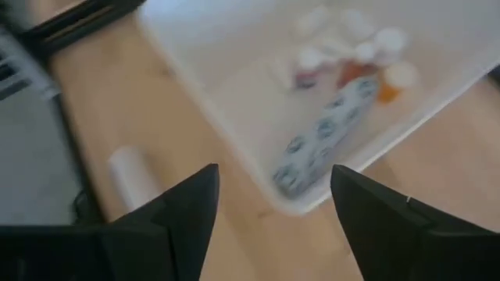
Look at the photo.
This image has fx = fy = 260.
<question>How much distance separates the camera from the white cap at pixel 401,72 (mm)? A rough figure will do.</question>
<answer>By my estimate, the white cap at pixel 401,72 is 414 millimeters from the camera.</answer>
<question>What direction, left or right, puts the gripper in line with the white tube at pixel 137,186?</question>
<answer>From the hand's current position, the white tube at pixel 137,186 is to the left.</answer>
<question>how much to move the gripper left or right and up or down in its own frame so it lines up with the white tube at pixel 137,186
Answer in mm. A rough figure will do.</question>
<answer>The in-plane displacement from the gripper axis to the white tube at pixel 137,186 amounts to 190 millimeters left and 155 millimeters down.</answer>
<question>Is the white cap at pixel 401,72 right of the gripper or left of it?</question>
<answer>The side of the gripper that the white cap at pixel 401,72 is on is the right.</answer>
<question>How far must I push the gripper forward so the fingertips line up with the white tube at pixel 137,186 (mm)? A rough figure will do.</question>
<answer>The approach-axis offset between the TCP and the white tube at pixel 137,186 is 260 millimeters.</answer>
